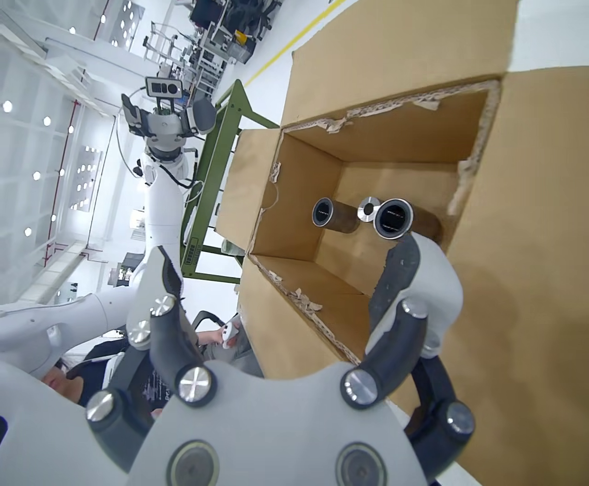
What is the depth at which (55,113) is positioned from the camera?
4555 mm

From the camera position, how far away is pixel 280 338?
270 mm

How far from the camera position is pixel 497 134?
0.385 ft

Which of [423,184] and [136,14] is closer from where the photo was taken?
[423,184]

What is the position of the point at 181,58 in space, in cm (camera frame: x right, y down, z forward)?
(-209.6, -351.7, 422.5)

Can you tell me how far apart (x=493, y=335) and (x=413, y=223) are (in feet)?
0.509

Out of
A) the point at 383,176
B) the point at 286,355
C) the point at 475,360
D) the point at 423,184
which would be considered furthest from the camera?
the point at 383,176

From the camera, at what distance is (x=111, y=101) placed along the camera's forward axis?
5072 mm

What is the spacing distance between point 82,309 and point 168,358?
1.714 feet

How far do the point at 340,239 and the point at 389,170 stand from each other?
0.487 ft

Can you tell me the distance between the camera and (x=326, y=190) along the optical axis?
44.5cm

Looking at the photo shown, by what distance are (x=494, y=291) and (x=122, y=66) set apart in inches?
241.14

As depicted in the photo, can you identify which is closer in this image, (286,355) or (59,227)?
(286,355)

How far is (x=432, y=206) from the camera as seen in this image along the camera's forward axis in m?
0.284

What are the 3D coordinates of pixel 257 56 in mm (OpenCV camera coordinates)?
(-397, -2521, 3030)

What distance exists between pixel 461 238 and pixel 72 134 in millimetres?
7422

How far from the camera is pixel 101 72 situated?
12.952 ft

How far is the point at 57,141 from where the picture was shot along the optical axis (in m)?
4.770

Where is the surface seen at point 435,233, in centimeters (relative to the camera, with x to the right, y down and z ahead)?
(19.1, 0.1, 27.0)

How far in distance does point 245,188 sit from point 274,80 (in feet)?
8.305

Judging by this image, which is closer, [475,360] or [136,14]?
[475,360]

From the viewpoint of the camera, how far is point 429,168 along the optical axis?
0.294 metres

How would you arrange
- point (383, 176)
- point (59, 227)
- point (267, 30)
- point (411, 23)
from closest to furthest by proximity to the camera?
point (411, 23)
point (383, 176)
point (267, 30)
point (59, 227)
